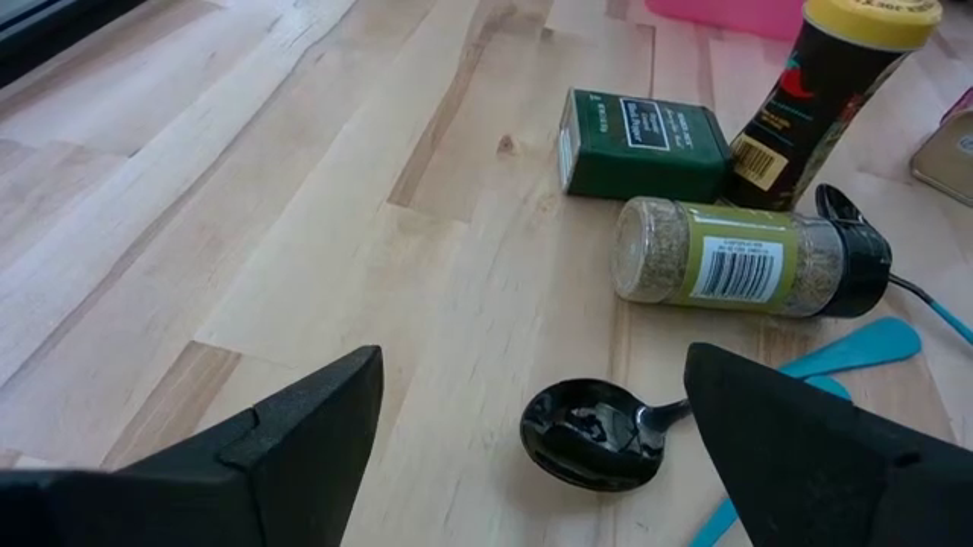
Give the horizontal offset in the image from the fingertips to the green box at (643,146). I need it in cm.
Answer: 6.5 right
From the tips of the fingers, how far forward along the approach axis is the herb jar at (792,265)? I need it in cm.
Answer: 9.0
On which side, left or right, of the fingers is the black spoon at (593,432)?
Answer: right
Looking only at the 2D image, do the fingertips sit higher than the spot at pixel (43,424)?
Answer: yes
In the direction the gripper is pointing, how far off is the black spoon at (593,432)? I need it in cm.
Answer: 3.6
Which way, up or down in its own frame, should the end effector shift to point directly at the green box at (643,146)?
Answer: up
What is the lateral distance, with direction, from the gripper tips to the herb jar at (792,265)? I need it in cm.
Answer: 11.1 right
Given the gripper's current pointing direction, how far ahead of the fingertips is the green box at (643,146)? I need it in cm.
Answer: 15.6
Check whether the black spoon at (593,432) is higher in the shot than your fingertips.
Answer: no
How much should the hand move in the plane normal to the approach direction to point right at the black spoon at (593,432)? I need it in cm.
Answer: 2.3 right; 4.6 down
